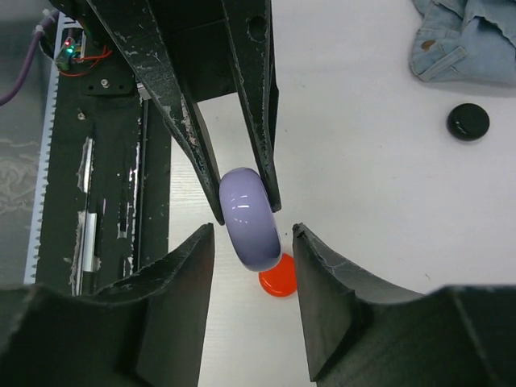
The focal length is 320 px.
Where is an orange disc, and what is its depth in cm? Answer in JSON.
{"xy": [278, 281], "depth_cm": 35.0}
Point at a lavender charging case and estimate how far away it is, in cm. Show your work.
Pixel: (247, 214)
Edges: (233, 169), (265, 270)
Apparent size = √((265 - 233)² + (270 - 169)²) = 106 px
True size ≈ 4.6 cm
Distance from the camera = focal length × true size / apparent size = 320 × 4.6 / 106 = 13.9 cm
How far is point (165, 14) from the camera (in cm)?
13.2
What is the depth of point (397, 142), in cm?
40.1
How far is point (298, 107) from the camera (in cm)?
41.2
